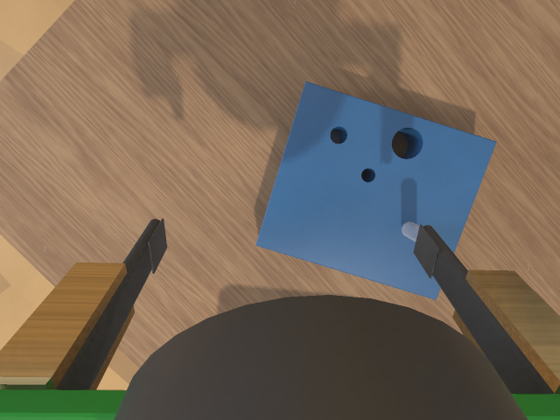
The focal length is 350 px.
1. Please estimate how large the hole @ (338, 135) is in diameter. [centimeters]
1.0
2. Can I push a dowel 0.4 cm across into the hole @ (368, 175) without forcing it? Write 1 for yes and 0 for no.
1
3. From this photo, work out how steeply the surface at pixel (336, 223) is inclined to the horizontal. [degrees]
0
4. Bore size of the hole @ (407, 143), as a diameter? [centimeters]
1.7
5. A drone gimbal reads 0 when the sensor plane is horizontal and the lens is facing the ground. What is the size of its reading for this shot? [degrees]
7
